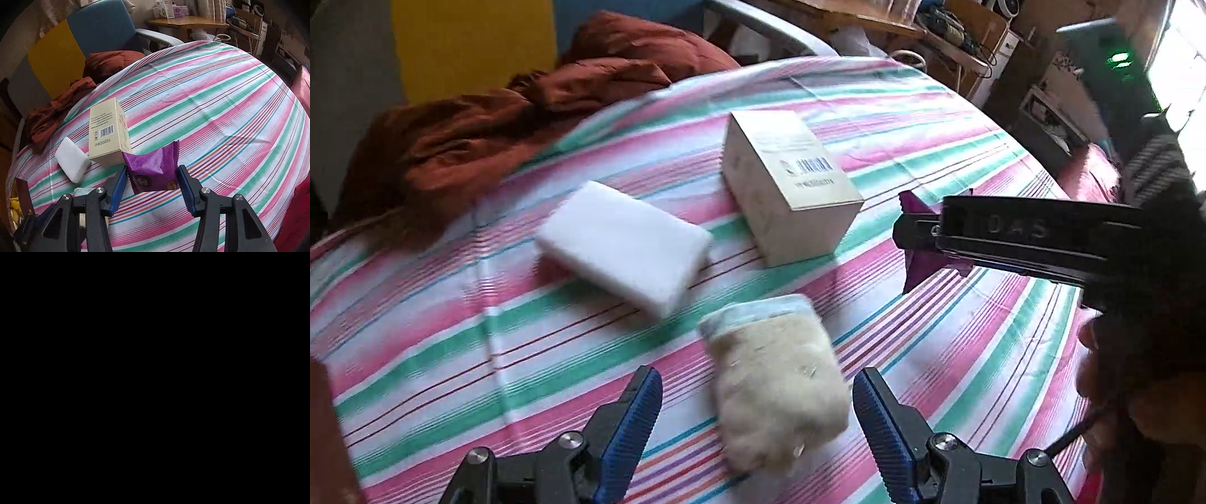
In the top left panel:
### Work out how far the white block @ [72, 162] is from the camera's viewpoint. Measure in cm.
18.1 centimetres.

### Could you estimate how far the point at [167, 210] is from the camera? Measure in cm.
13.8 centimetres.

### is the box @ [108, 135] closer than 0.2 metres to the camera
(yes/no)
Yes.

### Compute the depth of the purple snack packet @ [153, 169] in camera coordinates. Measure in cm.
10.4 centimetres.

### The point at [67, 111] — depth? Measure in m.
0.250 metres.

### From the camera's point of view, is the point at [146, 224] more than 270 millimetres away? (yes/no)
No.

